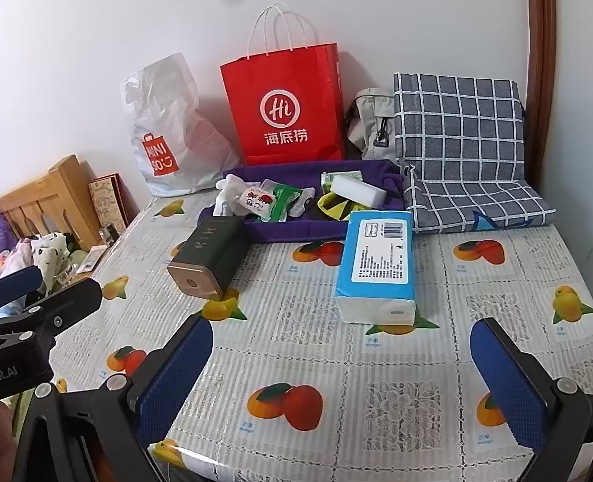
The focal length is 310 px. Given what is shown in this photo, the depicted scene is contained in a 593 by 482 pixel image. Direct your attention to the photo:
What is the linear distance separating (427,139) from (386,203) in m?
0.153

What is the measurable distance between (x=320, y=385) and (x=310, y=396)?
0.056 ft

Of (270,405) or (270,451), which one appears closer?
(270,451)

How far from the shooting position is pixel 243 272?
474mm

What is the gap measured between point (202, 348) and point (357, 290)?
0.251 metres

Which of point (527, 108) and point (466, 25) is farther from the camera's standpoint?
point (527, 108)

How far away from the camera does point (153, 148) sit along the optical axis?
1.998 ft

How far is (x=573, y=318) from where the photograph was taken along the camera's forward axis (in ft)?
0.876

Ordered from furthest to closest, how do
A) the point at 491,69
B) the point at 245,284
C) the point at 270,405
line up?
the point at 491,69, the point at 245,284, the point at 270,405

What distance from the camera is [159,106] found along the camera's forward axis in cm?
54.7

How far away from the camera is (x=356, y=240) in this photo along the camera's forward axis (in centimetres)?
39.2

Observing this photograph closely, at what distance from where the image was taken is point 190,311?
1.405ft

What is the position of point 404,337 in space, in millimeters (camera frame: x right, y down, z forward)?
(124, 114, 330)

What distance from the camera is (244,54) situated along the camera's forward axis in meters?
0.633

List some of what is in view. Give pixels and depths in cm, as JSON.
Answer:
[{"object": "blue tissue pack", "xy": [377, 263], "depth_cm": 35.1}]

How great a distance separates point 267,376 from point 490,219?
0.401 metres

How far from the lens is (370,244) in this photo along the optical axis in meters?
0.378

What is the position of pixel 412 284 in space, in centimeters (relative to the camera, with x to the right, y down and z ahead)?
(12.8, 5.0, 32.0)
